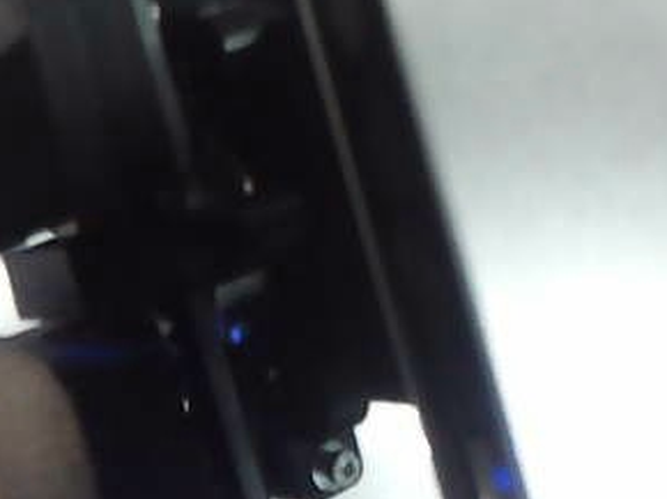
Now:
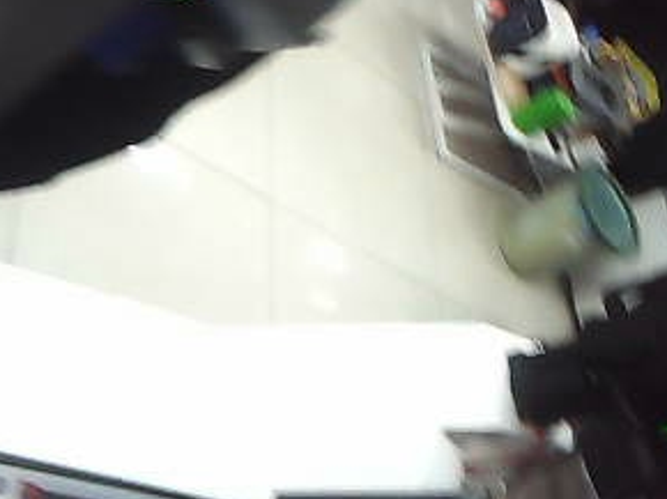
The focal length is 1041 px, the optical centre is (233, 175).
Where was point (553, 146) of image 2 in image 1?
out of view
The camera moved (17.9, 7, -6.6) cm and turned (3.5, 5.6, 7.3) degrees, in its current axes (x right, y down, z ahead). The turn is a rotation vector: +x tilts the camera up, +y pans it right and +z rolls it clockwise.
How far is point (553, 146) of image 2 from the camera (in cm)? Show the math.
Same point in image 1: out of view, so can't triangulate
Estimated depth ≈ 146.2 cm
